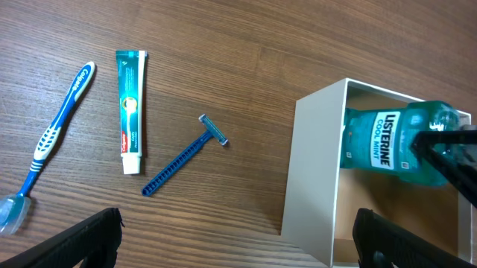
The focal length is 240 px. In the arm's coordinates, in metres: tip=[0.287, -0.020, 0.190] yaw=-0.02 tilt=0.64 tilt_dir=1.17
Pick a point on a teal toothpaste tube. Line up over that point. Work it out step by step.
Teal toothpaste tube: at (130, 58)
Where the gripper would land: (191, 184)
Error right in the image: about -0.077 m
Error up in the image: about 0.144 m
Image right, in the arm's axes = (cos(yaw), sin(yaw)) = (cos(-0.02), sin(-0.02)) = (1.000, -0.020)
Image up, in the arm's axes = (-sin(yaw), cos(yaw)) = (0.020, 1.000)
Move = error right * image right + error up * image up = -0.077 * (1.000, -0.020) + 0.144 * (0.020, 1.000) = (-0.074, 0.146) m
New position = tip + move = (0.287, -0.020) + (-0.074, 0.146) = (0.213, 0.126) m
Distance to move = sqrt((-0.074)^2 + 0.146^2) = 0.164 m
Lined up to begin with (within 0.02 m)? 0.164 >= 0.02, so no
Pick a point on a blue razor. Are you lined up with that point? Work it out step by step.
Blue razor: at (212, 132)
Where the gripper would land: (191, 184)
Error right in the image: about 0.022 m
Error up in the image: about 0.061 m
Image right, in the arm's axes = (cos(yaw), sin(yaw)) = (cos(-0.02), sin(-0.02)) = (1.000, -0.020)
Image up, in the arm's axes = (-sin(yaw), cos(yaw)) = (0.020, 1.000)
Move = error right * image right + error up * image up = 0.022 * (1.000, -0.020) + 0.061 * (0.020, 1.000) = (0.023, 0.061) m
New position = tip + move = (0.287, -0.020) + (0.023, 0.061) = (0.310, 0.041) m
Distance to move = sqrt(0.023^2 + 0.061^2) = 0.065 m
Lined up (within 0.02 m)? 0.065 >= 0.02, so no
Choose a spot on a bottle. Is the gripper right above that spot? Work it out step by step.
Bottle: at (380, 130)
Where the gripper would land: (191, 184)
Error right in the image: about 0.164 m
Error up in the image: about 0.057 m
Image right, in the arm's axes = (cos(yaw), sin(yaw)) = (cos(-0.02), sin(-0.02)) = (1.000, -0.020)
Image up, in the arm's axes = (-sin(yaw), cos(yaw)) = (0.020, 1.000)
Move = error right * image right + error up * image up = 0.164 * (1.000, -0.020) + 0.057 * (0.020, 1.000) = (0.165, 0.054) m
New position = tip + move = (0.287, -0.020) + (0.165, 0.054) = (0.452, 0.034) m
Distance to move = sqrt(0.165^2 + 0.054^2) = 0.174 m
Lined up (within 0.02 m)? 0.174 >= 0.02, so no
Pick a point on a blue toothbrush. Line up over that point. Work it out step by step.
Blue toothbrush: at (16, 203)
Where the gripper would land: (191, 184)
Error right in the image: about -0.166 m
Error up in the image: about -0.015 m
Image right, in the arm's axes = (cos(yaw), sin(yaw)) = (cos(-0.02), sin(-0.02)) = (1.000, -0.020)
Image up, in the arm's axes = (-sin(yaw), cos(yaw)) = (0.020, 1.000)
Move = error right * image right + error up * image up = -0.166 * (1.000, -0.020) + (-0.015) * (0.020, 1.000) = (-0.166, -0.012) m
New position = tip + move = (0.287, -0.020) + (-0.166, -0.012) = (0.121, -0.032) m
Distance to move = sqrt((-0.166)^2 + (-0.012)^2) = 0.166 m
Lined up to begin with (within 0.02 m)? 0.166 >= 0.02, so no
